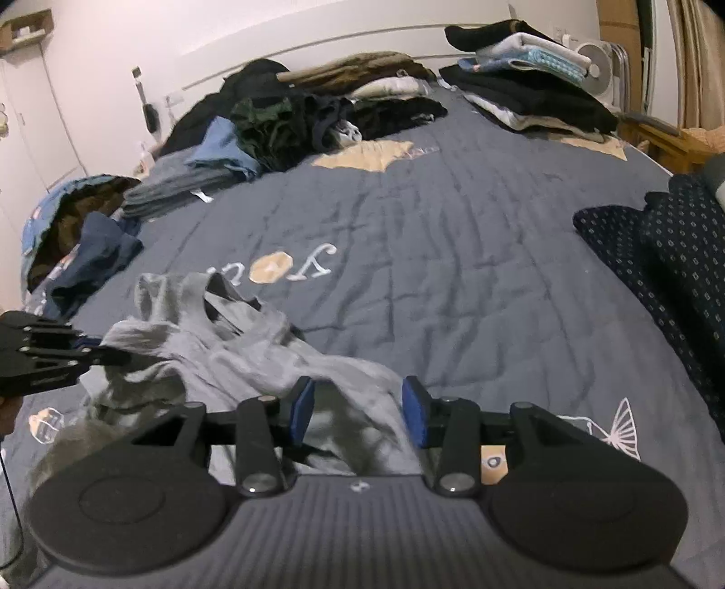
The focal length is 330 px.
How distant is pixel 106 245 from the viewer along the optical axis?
20.56 inches

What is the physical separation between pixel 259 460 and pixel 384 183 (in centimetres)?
53.0

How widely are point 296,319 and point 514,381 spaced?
21.2 cm

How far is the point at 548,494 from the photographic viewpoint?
0.156ft

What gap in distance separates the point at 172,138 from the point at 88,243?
3.401ft

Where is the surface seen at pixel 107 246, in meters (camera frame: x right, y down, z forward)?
(-0.493, -0.112, 0.519)

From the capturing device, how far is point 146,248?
559 millimetres

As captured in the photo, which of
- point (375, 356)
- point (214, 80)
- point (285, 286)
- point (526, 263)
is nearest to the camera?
point (375, 356)

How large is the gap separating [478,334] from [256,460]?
0.242m

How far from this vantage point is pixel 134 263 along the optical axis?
0.527 m

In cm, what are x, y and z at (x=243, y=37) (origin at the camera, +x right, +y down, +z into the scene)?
(-56.1, -129.5, 118.6)

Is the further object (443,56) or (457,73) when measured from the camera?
(443,56)

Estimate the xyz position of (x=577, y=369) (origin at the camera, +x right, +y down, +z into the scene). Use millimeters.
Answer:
(170, 51, 219)

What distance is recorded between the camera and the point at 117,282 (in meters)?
0.488

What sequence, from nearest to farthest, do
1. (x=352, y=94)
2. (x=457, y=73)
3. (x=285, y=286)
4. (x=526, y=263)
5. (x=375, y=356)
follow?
(x=375, y=356) → (x=526, y=263) → (x=285, y=286) → (x=457, y=73) → (x=352, y=94)

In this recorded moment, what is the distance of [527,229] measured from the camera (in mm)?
360

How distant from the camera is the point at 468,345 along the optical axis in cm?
26.7

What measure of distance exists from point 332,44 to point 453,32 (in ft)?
2.391

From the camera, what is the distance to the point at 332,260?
399 mm

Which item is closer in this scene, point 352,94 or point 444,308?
point 444,308

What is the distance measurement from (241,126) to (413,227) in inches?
21.66

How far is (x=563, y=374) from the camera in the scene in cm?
22.0

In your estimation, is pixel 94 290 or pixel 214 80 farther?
pixel 214 80
